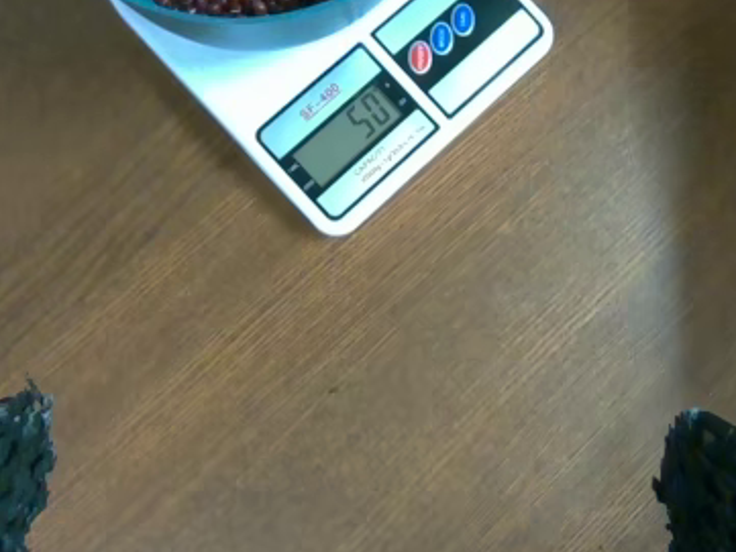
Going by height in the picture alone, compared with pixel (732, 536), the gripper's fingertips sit higher.
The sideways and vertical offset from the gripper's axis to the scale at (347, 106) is 0.9 cm left and 2.2 cm down.
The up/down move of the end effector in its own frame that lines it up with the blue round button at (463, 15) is 1.4 cm up.
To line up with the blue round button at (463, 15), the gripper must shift right.
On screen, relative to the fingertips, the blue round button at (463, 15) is higher.
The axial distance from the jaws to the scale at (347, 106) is 23.0 cm.
